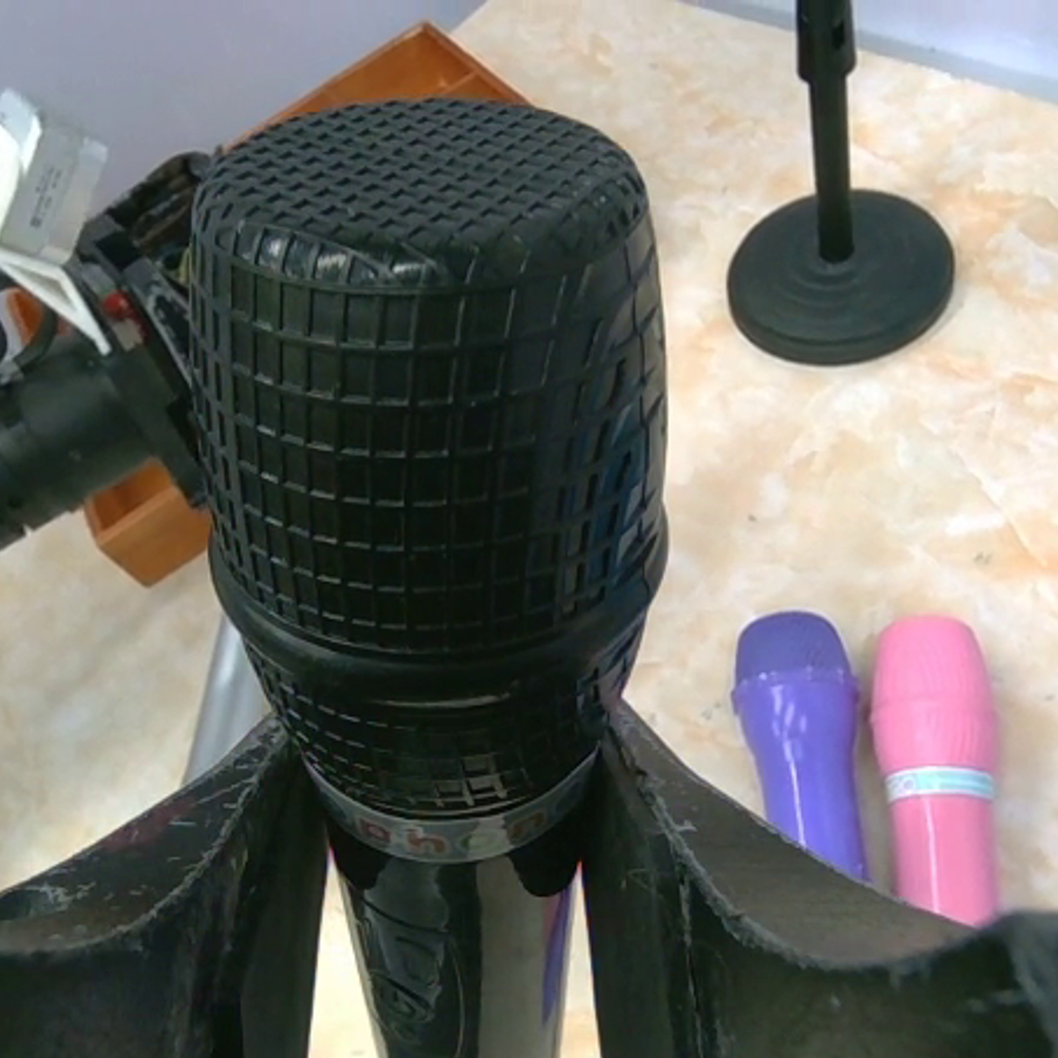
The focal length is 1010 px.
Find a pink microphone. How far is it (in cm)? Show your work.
Location: (930, 678)
Opposite edges: (884, 770), (993, 770)
Apparent size = 993 - 884 = 109 px
Real size ~ 3.7 cm
Distance from the camera = focal length * real size / apparent size = 1010 * 3.7 / 109 = 34.3 cm
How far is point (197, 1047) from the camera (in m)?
0.066
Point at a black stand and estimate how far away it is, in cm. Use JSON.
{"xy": [841, 269], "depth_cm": 50.9}
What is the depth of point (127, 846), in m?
0.087
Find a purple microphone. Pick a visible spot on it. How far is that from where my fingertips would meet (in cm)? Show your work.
Where the fingertips would meet: pixel (461, 707), depth ~ 14.9 cm
Purple microphone: pixel (795, 699), depth ~ 38.1 cm
Forward = object depth - fingertip depth = 38.1 - 14.9 = 23.2 cm
Right of the fingertips ~ 12.0 cm
Down from the fingertips ~ 2.9 cm
Total distance = sqrt(forward**2 + right**2 + down**2) = sqrt(23.2**2 + 12.0**2 + 2.9**2) = 26.3 cm
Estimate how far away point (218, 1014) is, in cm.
7.1
